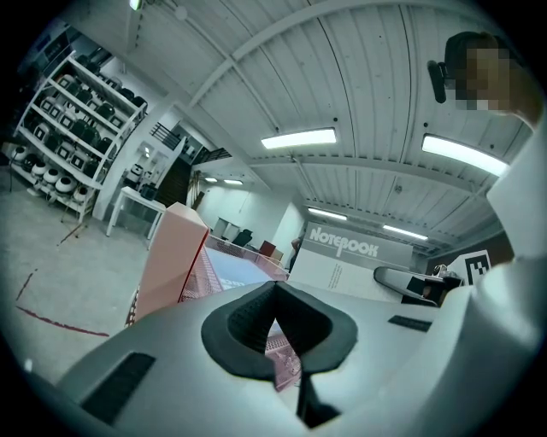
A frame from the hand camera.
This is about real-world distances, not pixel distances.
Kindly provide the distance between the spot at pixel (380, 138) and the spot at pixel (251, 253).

2.17 m.

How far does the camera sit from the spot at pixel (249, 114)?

1.95 m.

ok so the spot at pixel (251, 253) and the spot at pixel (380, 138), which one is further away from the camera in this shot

The spot at pixel (380, 138).

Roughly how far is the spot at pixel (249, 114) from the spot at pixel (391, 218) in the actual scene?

4.23 m.

